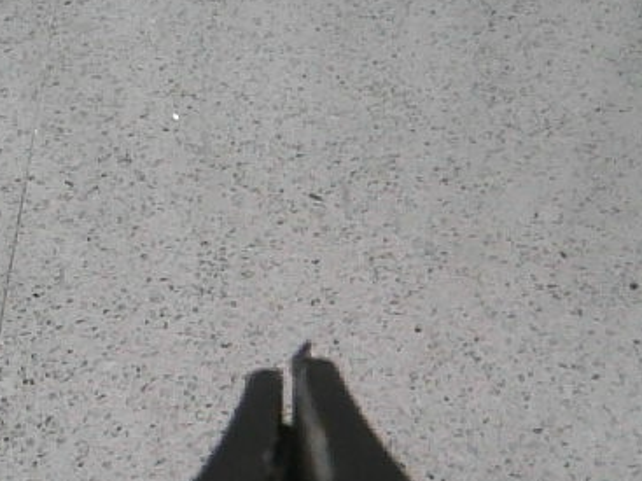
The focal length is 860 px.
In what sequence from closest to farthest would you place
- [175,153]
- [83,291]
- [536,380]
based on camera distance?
[536,380]
[83,291]
[175,153]

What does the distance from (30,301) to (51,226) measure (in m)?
0.037

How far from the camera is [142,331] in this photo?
32.1 centimetres

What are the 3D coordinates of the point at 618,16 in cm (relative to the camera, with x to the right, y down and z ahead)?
(14.9, -11.3, 43.7)

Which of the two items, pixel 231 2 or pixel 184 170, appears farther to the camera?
pixel 231 2

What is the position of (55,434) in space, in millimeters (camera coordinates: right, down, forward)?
(-91, 66, 296)

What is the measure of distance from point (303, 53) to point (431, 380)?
0.187 meters

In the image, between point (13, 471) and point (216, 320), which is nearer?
point (13, 471)

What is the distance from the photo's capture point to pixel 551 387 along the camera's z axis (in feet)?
1.013

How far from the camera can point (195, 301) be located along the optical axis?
1.082ft

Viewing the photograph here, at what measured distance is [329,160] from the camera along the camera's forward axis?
376mm

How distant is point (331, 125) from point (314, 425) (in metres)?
0.303

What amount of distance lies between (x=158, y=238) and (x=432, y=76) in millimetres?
155

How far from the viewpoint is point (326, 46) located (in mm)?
424

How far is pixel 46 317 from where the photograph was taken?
325mm

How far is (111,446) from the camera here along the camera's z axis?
0.963 ft

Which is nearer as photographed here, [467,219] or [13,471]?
[13,471]

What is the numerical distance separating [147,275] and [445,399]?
123 millimetres

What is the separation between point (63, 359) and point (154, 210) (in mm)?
75

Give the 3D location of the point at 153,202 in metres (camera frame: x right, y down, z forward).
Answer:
(-0.071, -0.016, 0.361)

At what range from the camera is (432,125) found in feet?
1.279

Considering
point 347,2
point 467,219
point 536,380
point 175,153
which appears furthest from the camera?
point 347,2

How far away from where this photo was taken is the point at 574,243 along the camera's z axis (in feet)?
1.140
